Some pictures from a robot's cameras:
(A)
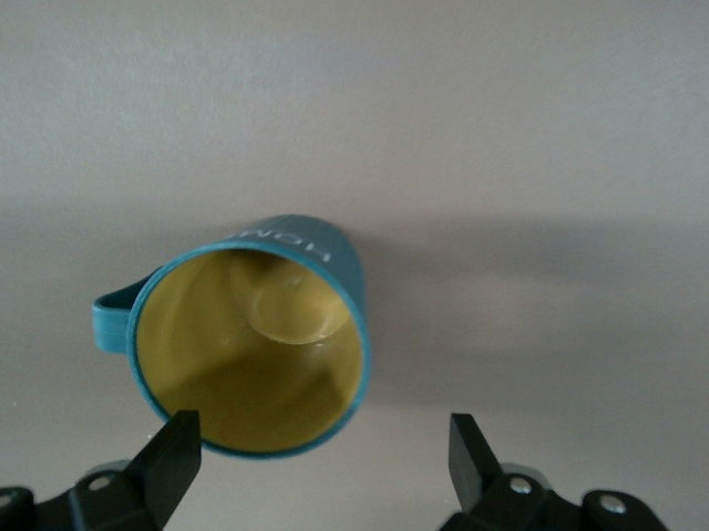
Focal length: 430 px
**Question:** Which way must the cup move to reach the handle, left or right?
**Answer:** Left

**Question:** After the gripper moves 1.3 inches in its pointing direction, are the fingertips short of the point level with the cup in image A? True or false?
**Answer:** True

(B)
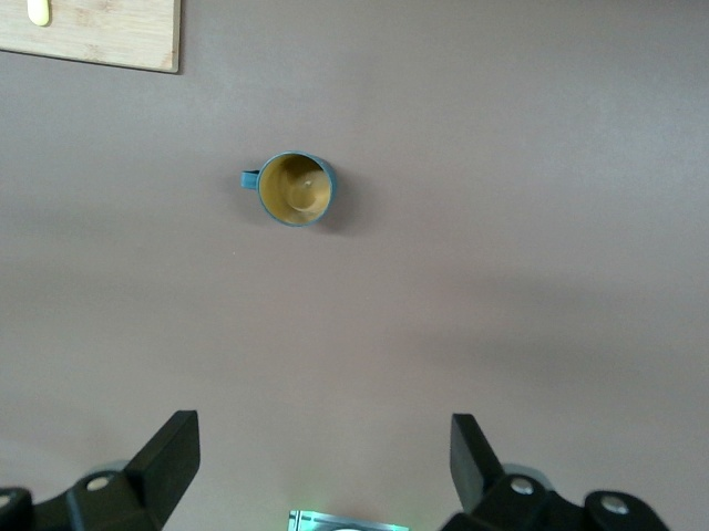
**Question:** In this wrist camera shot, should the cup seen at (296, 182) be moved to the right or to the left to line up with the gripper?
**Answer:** Right

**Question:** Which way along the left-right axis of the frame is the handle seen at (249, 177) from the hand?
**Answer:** Left

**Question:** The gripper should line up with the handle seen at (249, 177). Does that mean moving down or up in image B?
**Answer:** Up

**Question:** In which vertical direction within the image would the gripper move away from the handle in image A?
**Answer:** Down

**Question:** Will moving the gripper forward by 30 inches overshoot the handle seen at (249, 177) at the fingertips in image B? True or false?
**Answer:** True

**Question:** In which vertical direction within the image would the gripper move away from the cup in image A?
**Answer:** Down

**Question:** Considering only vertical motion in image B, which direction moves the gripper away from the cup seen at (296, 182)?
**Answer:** Down

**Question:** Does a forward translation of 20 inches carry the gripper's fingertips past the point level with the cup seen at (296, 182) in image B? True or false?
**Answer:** True

